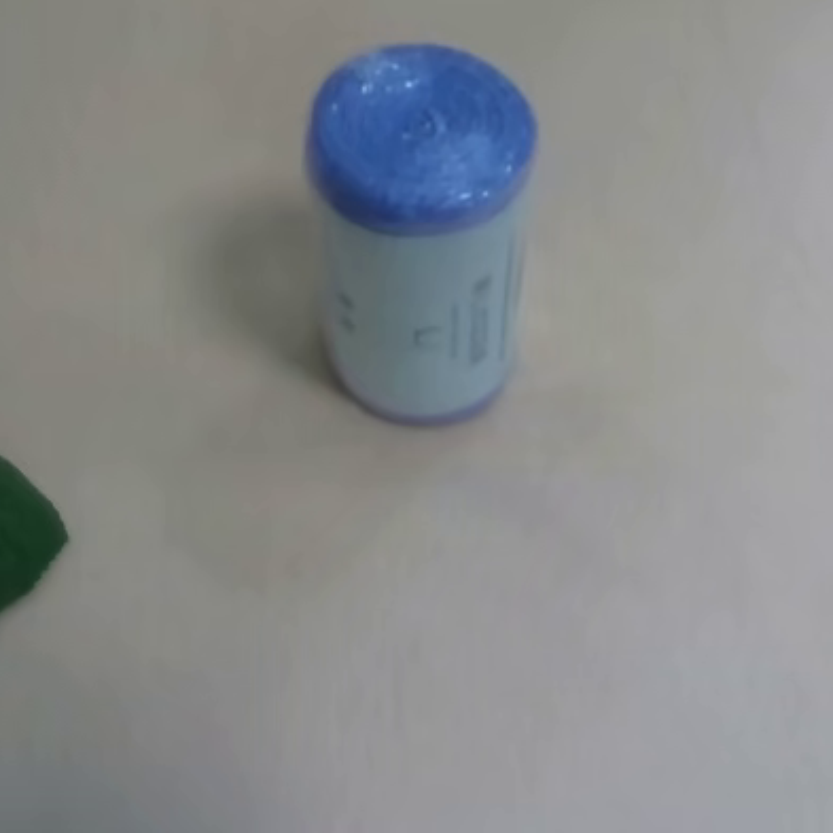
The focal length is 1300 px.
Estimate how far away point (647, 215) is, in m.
0.475
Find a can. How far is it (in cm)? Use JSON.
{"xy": [422, 138], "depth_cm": 34.0}
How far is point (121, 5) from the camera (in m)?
0.515
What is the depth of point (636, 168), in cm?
48.7
